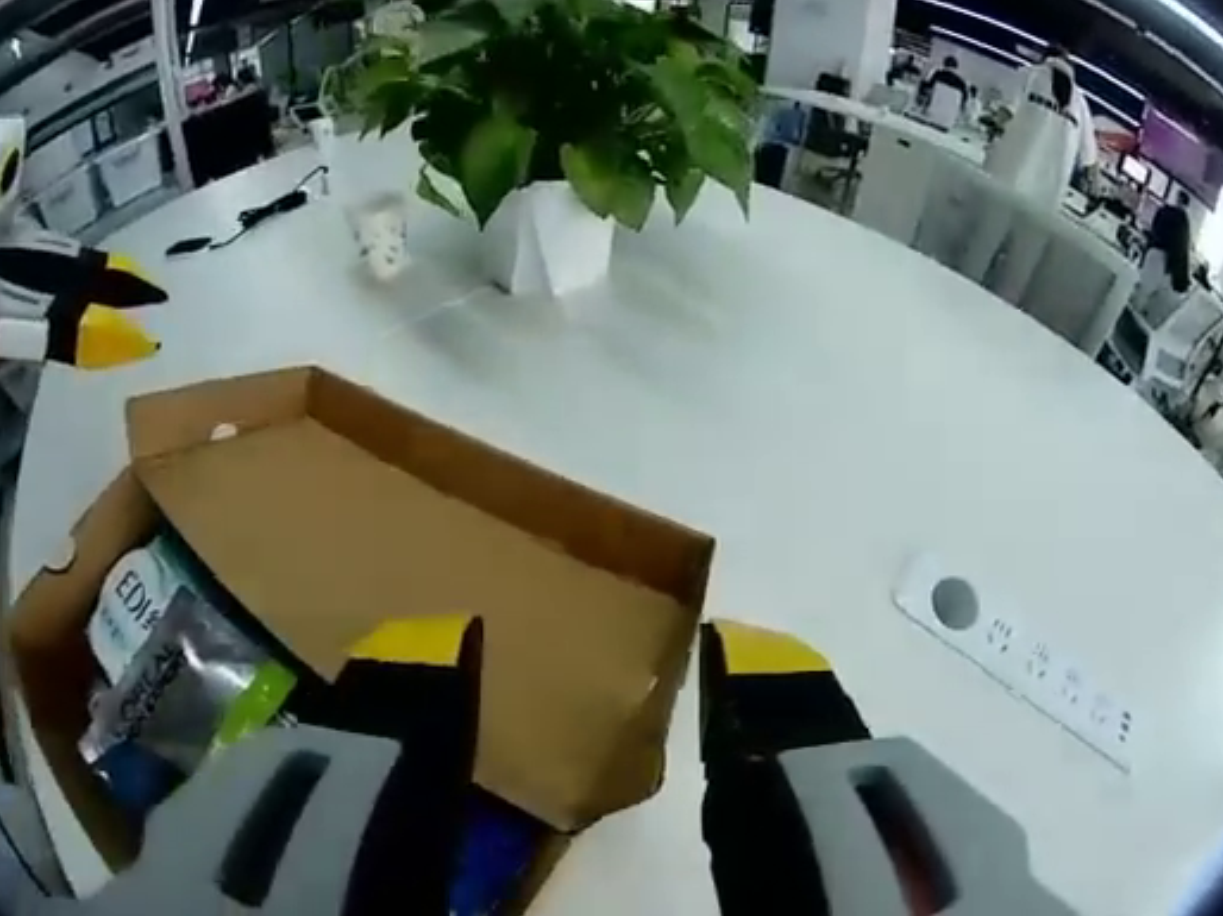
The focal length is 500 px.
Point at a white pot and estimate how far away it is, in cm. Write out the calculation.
Location: (546, 246)
Opposite edges: (481, 237), (612, 237)
Size in pixels = 612 - 481 = 131 px
Real size ~ 12.9 cm
Distance = focal length * real size / size in pixels = 500 * 12.9 / 131 = 49.2 cm
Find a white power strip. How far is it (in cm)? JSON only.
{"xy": [941, 598], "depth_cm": 24.6}
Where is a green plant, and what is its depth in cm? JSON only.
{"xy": [529, 84], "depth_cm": 33.4}
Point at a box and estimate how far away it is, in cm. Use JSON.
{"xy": [343, 515], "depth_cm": 24.1}
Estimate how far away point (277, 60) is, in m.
4.114
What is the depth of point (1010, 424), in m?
0.368
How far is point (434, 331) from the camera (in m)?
0.446
